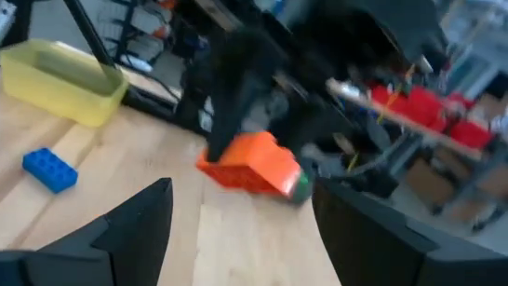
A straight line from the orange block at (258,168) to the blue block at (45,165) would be 31.7cm long.
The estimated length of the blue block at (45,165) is 6.8cm.
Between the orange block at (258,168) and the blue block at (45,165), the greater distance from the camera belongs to the blue block.
